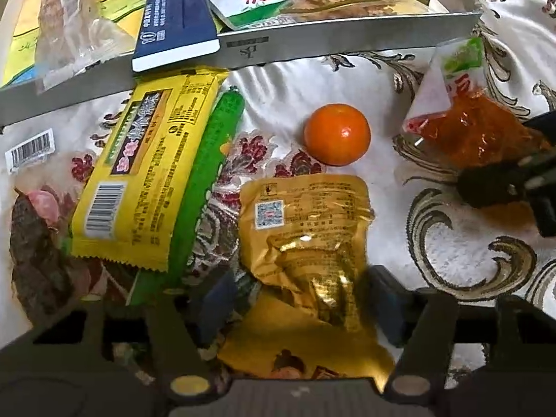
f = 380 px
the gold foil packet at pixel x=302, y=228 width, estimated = 5.4 centimeters
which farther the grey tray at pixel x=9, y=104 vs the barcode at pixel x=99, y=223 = The grey tray
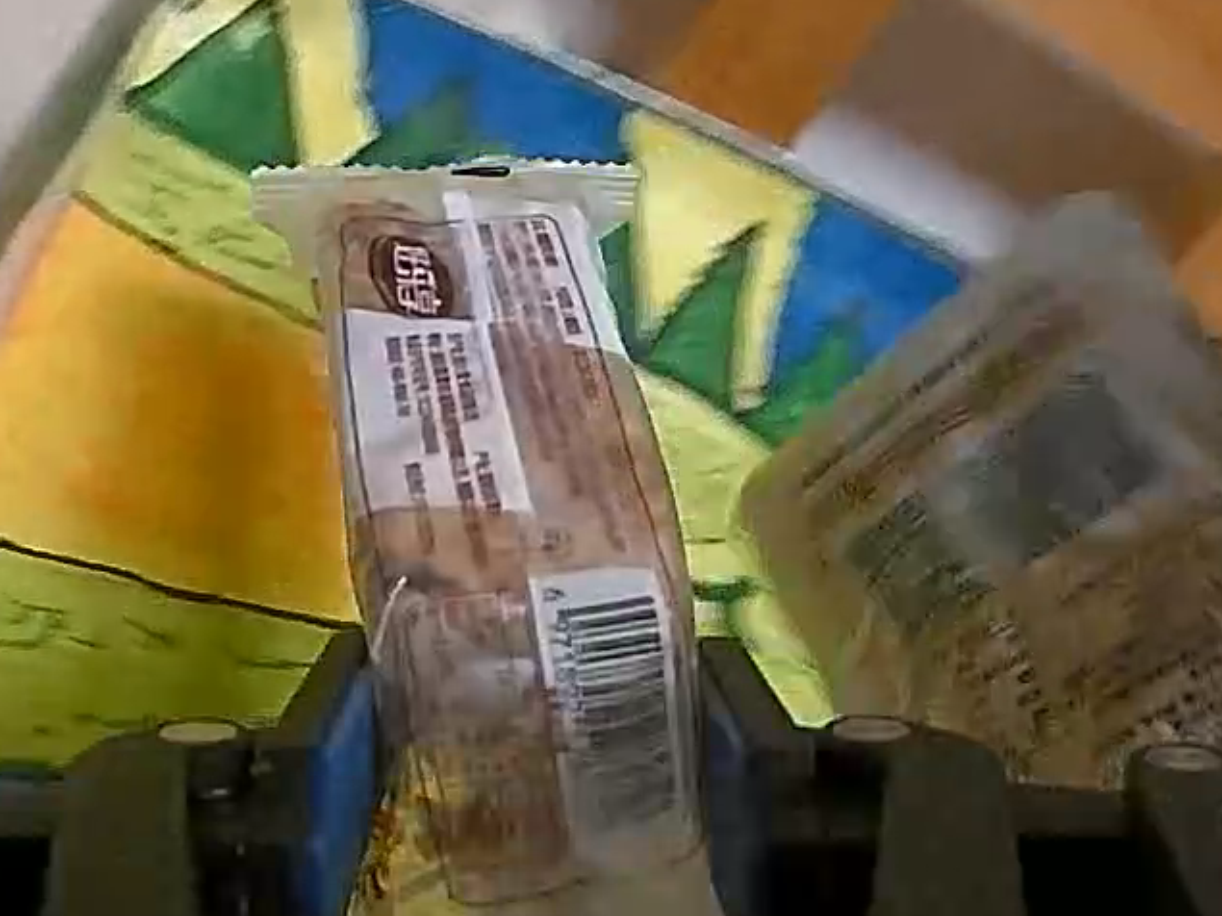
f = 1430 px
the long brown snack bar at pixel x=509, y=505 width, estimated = 3.6 centimeters
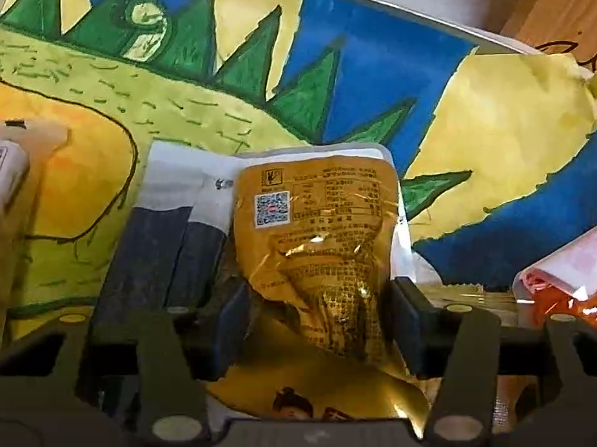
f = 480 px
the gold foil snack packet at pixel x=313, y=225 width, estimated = 5.2 centimeters
